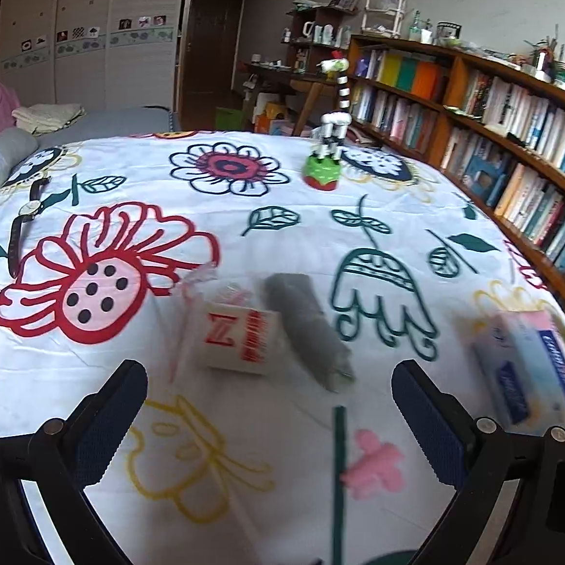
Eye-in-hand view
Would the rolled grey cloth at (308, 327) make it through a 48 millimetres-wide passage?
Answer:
yes
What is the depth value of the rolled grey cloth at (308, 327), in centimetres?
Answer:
18.2 centimetres
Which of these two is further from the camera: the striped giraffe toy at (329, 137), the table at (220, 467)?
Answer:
the striped giraffe toy
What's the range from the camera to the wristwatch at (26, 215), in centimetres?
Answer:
23.8 centimetres
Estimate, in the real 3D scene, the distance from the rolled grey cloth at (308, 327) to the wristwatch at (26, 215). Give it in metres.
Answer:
0.309 metres
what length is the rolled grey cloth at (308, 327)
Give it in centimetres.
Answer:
8.6 centimetres
